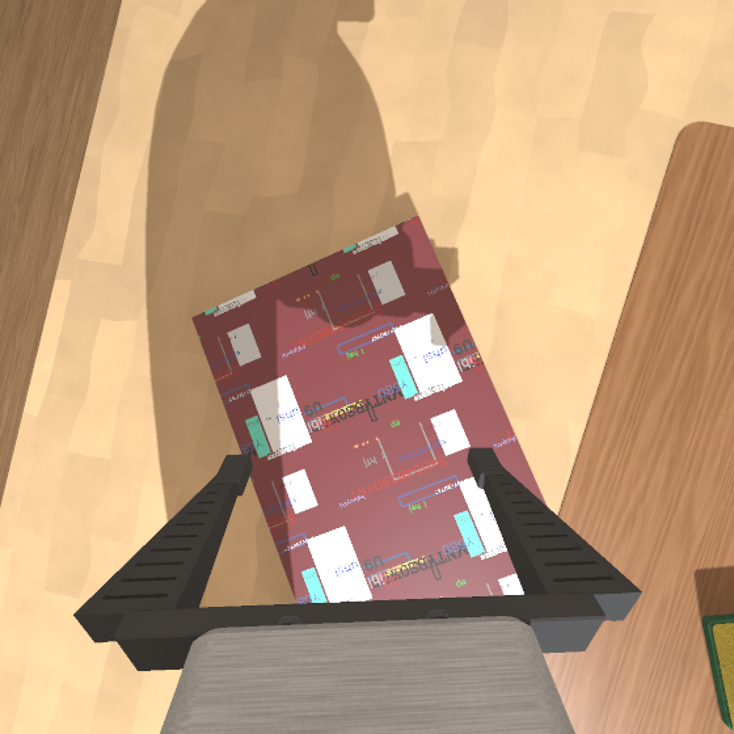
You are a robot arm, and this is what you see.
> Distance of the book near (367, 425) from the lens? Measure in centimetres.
About 19.7 cm from the camera.
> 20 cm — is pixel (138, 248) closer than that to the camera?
No.
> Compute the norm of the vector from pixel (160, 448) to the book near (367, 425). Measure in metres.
Roughly 0.158 m.
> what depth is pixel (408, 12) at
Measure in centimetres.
Roughly 23.6 cm from the viewpoint.
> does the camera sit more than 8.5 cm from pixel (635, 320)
Yes.
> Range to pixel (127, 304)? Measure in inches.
It's about 9.8 in away.
